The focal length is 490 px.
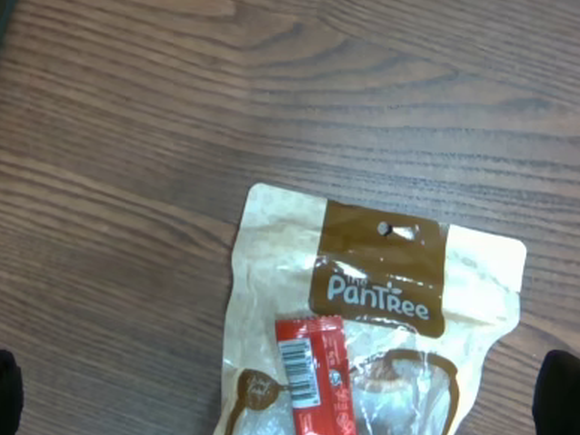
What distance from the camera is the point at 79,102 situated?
274mm

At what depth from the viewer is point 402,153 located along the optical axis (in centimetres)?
27.8

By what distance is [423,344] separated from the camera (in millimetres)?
246

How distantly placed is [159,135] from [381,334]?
6.41 inches

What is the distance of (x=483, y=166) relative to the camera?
0.913 ft

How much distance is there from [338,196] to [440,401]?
0.120 meters

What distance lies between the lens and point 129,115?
0.275m

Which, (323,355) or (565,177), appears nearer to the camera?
(323,355)

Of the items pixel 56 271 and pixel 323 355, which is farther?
pixel 56 271

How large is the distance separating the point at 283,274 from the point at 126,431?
12.8 centimetres

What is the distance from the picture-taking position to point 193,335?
27.3 centimetres

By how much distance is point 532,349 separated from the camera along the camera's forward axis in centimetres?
27.7

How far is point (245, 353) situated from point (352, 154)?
0.408 ft

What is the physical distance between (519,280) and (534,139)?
8.0cm

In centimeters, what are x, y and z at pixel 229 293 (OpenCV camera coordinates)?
(-3.4, 4.3, 27.3)

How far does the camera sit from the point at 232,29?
27.7 centimetres

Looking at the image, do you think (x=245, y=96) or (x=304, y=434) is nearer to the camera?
(x=304, y=434)

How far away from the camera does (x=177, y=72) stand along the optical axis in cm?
27.6

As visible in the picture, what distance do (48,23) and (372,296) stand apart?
241 millimetres

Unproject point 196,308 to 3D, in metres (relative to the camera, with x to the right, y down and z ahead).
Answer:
(-0.053, 0.051, 0.273)

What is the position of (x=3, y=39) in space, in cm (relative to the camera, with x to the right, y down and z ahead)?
(-16.8, -10.4, 27.3)
